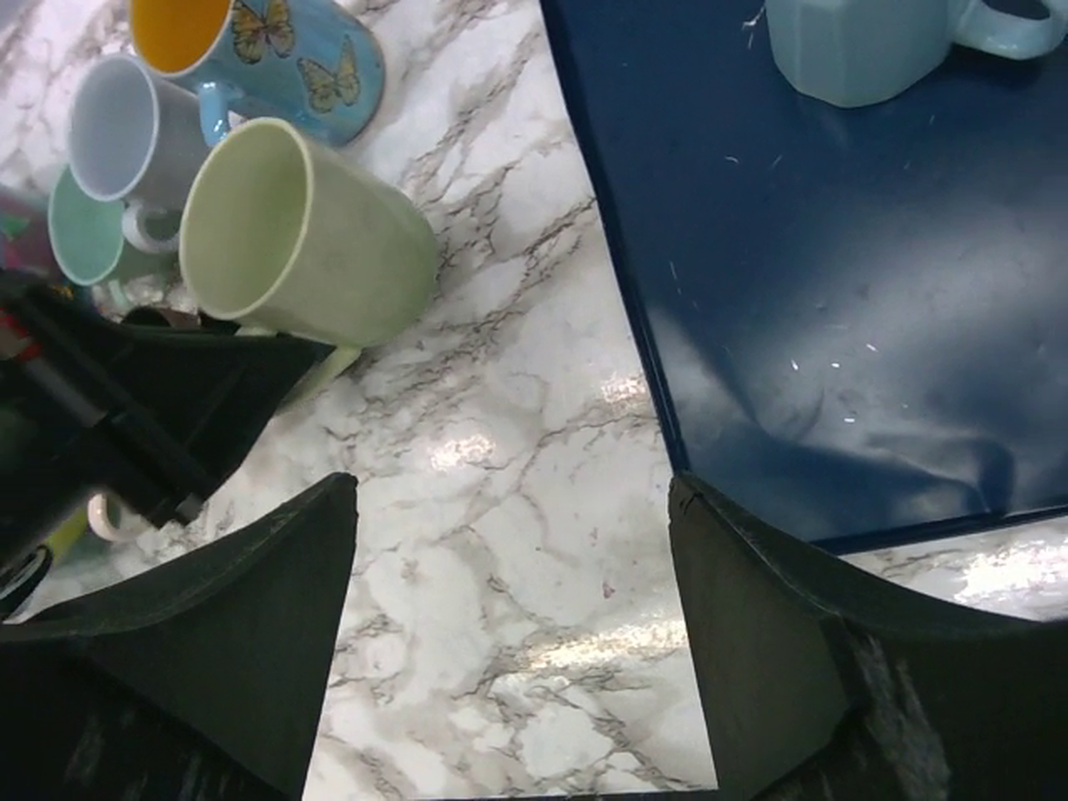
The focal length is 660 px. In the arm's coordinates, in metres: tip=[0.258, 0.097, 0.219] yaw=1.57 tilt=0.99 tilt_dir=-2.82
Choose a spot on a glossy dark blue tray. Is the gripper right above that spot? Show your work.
Glossy dark blue tray: at (843, 279)
Going straight down, the gripper lands at: (702, 455)
Offset right in the image ≈ 0.068 m
Offset up in the image ≈ 0.082 m
Image right, in the arm's axes = (cos(yaw), sin(yaw)) = (cos(1.57), sin(1.57)) = (0.001, 1.000)
Image up, in the arm's axes = (-sin(yaw), cos(yaw)) = (-1.000, 0.001)
Move = offset right * image right + offset up * image up = 0.068 * (0.001, 1.000) + 0.082 * (-1.000, 0.001) = (-0.082, 0.068) m
Target = tip + move = (0.258, 0.097) + (-0.082, 0.068) = (0.176, 0.165) m
Length of the move = sqrt((-0.082)^2 + 0.068^2) = 0.107 m
Lined up (within 0.02 m)? 0.107 >= 0.02, so no
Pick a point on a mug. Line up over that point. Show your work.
Mug: at (297, 62)
Going straight down, the gripper lands at: (702, 455)
Offset right in the image ≈ -0.195 m
Offset up in the image ≈ 0.215 m
Image right, in the arm's axes = (cos(yaw), sin(yaw)) = (cos(1.57), sin(1.57)) = (0.001, 1.000)
Image up, in the arm's axes = (-sin(yaw), cos(yaw)) = (-1.000, 0.001)
Move = offset right * image right + offset up * image up = -0.195 * (0.001, 1.000) + 0.215 * (-1.000, 0.001) = (-0.215, -0.195) m
Target = tip + move = (0.258, 0.097) + (-0.215, -0.195) = (0.043, -0.098) m
Length of the move = sqrt((-0.215)^2 + (-0.195)^2) = 0.290 m
Already lined up (within 0.02 m)? 0.290 >= 0.02, so no
